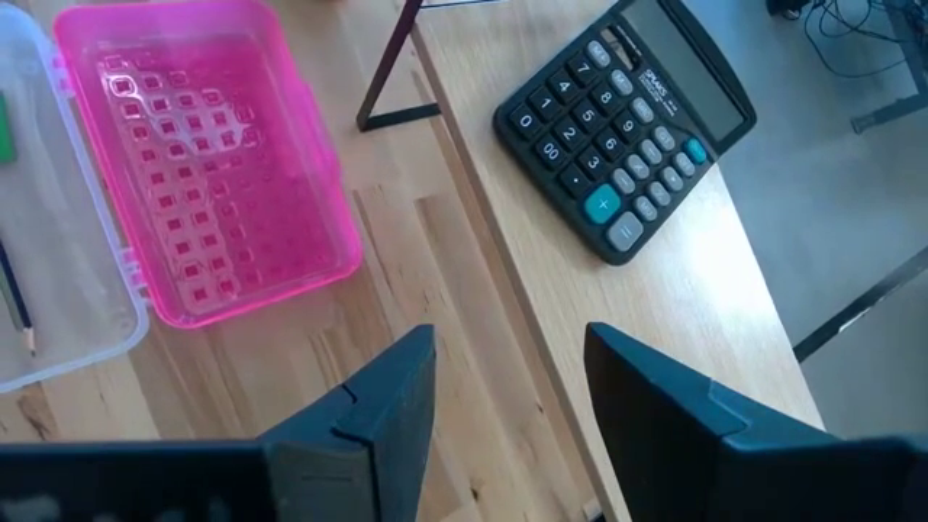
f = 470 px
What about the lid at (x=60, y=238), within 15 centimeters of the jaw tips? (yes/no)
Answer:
no
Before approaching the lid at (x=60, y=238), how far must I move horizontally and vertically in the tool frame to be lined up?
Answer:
26.9 centimeters left; 3.3 centimeters down
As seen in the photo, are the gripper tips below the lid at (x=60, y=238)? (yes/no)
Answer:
yes
